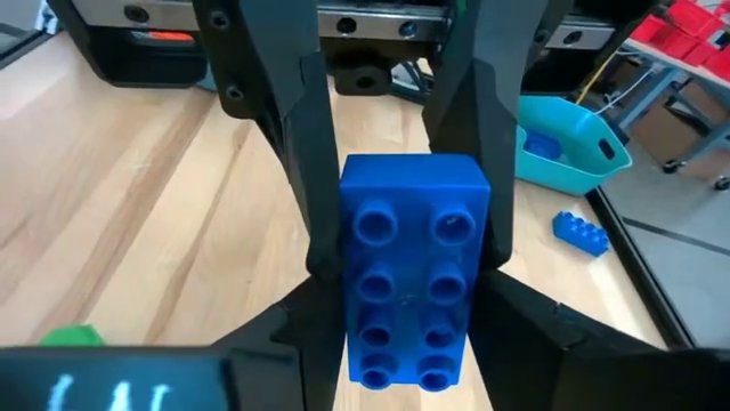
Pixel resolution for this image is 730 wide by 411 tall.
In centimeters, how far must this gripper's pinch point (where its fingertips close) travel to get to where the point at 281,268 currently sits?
20.7

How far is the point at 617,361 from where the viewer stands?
0.153 feet

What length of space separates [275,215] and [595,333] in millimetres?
296

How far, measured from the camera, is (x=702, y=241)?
242.8 cm

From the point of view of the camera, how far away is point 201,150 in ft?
1.160

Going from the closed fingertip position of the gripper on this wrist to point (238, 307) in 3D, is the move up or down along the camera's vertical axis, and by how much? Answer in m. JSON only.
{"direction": "down", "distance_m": 0.053}

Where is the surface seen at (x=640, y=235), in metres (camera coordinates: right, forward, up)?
(1.659, 2.220, -0.165)

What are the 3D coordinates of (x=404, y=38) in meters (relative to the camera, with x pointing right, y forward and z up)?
(0.012, 0.120, 0.056)

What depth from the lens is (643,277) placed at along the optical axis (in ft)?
1.419

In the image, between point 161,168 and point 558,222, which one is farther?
point 558,222

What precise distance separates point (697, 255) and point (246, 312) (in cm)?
297.3

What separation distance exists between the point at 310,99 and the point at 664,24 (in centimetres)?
292.6

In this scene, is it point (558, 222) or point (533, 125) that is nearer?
point (558, 222)

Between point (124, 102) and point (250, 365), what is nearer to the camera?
point (250, 365)

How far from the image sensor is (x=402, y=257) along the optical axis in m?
0.084

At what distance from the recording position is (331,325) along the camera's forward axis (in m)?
0.078

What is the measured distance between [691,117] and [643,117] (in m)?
0.345

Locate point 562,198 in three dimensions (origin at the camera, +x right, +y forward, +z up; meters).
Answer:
(0.277, 0.520, 0.015)

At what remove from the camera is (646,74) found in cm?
266.9

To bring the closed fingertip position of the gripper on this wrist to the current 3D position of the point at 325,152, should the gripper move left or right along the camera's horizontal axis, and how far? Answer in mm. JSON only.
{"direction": "left", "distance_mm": 19}

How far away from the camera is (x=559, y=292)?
388mm

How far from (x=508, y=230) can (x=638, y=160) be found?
12.015ft

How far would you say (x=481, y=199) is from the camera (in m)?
0.078

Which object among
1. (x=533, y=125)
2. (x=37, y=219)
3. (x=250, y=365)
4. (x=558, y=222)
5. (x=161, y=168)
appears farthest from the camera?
(x=533, y=125)

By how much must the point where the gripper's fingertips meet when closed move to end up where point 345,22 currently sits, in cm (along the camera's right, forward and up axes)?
(-1.7, 0.7, 7.7)

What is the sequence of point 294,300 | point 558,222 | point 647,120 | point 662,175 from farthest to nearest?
point 647,120, point 662,175, point 558,222, point 294,300

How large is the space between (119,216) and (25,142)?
0.348ft
